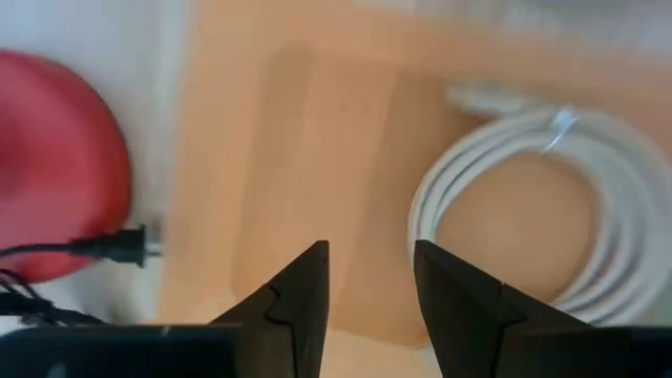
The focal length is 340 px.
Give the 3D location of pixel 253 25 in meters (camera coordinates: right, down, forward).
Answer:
(-0.048, -0.095, 0.192)

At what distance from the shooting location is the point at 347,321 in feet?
0.72

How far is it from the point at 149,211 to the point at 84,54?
0.340ft

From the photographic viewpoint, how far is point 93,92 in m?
0.21

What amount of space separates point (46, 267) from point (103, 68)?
0.420 ft

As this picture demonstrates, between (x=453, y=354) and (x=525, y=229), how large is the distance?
0.14 metres

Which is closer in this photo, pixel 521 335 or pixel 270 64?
pixel 521 335

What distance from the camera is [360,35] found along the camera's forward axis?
0.19m

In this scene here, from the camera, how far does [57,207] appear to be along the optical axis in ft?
0.65

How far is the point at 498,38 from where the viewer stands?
0.586ft

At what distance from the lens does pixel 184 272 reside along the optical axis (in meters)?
0.23

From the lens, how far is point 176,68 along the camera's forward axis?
0.20 metres

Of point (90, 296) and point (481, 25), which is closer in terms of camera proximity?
point (481, 25)

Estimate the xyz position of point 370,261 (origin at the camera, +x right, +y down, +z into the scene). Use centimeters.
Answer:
(1.9, 4.3, 20.9)

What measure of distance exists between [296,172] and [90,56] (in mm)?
146

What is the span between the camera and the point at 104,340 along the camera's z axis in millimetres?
36

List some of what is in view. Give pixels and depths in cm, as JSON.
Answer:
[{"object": "beige coil", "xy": [547, 210], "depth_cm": 19.0}]

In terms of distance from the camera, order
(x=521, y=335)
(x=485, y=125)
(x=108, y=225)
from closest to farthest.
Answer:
1. (x=521, y=335)
2. (x=485, y=125)
3. (x=108, y=225)
